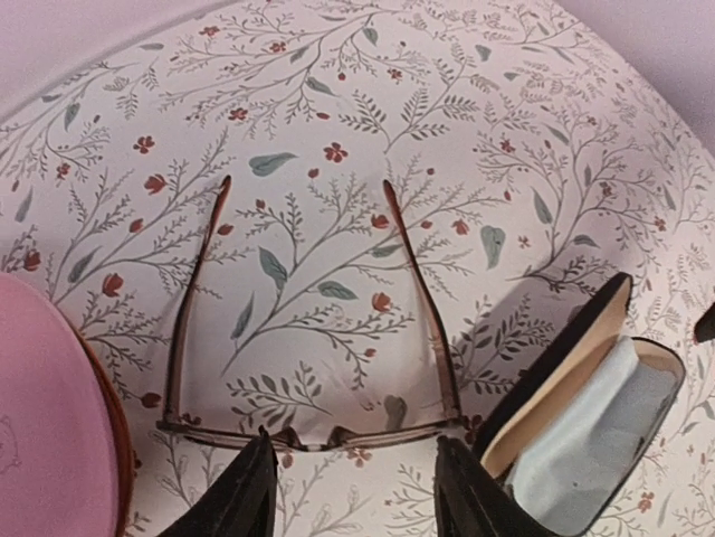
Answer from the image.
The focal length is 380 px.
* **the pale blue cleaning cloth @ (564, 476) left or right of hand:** Right.
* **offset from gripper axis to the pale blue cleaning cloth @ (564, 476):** Right: 11.9 cm, down: 9.5 cm.
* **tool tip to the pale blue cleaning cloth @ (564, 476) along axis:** 4.0 cm.
